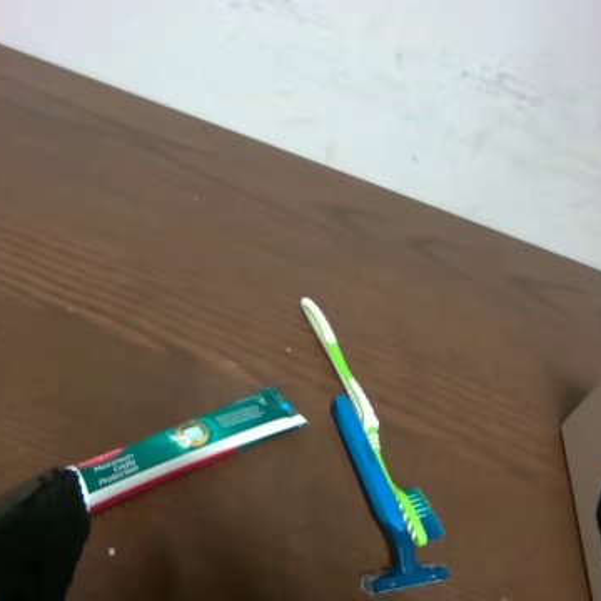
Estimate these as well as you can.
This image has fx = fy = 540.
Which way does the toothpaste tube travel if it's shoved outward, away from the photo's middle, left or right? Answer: left
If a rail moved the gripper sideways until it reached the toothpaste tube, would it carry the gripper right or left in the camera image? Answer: left
